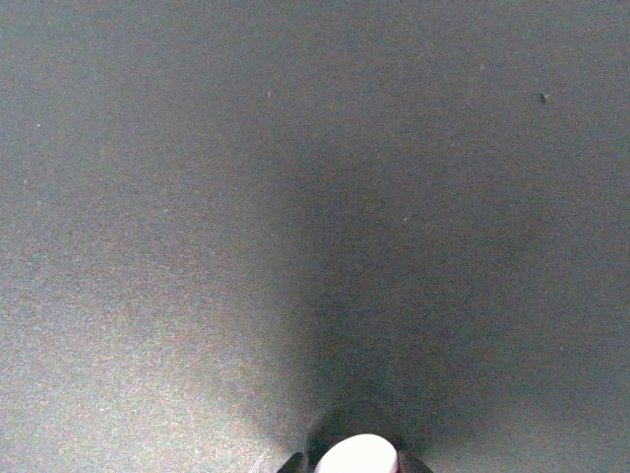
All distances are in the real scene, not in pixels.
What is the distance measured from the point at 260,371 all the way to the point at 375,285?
3.8 centimetres

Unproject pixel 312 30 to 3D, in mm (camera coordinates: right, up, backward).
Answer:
(0, 53, -110)

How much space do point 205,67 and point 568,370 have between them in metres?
0.12

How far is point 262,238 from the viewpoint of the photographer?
0.11m

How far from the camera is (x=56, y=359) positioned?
12.2cm

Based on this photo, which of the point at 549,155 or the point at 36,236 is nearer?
the point at 549,155

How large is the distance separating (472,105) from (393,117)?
20mm

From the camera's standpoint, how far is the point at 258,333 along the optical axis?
11.4 cm

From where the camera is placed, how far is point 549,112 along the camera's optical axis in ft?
0.33

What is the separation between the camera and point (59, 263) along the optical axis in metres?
0.12

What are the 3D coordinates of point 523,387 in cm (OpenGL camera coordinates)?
(5.3, -3.8, -10.4)

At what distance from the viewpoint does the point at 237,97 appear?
11.3 cm

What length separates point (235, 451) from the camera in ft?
0.38

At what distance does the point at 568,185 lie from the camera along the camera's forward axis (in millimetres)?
101

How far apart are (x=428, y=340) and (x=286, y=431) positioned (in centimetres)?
4.5

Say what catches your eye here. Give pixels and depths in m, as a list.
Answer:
- small white rounded earbud (354, 454): 0.109 m
